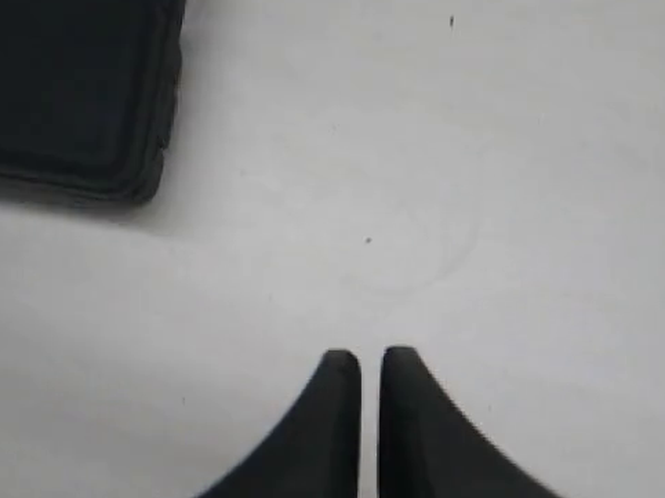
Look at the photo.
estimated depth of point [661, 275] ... 328mm
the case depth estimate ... 279mm
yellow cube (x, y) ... no yellow cube in this image
